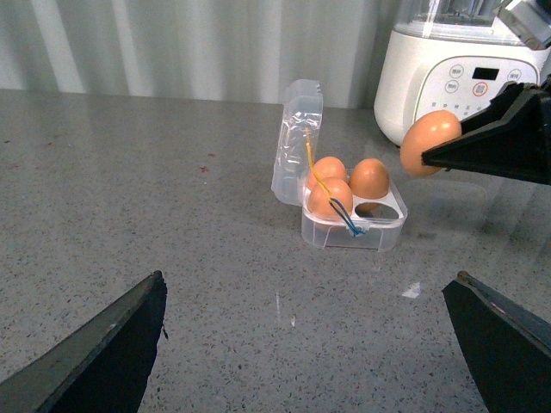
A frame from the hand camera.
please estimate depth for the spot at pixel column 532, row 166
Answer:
23 cm
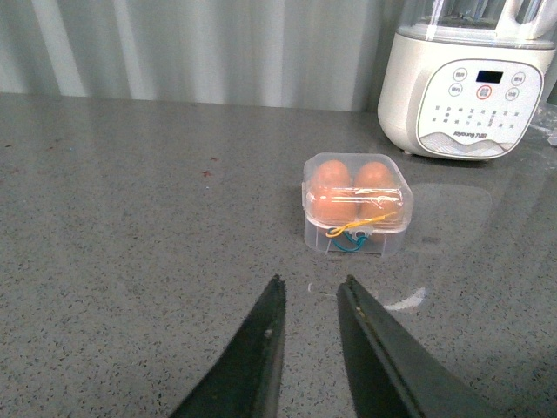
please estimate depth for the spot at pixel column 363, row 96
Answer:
73 cm
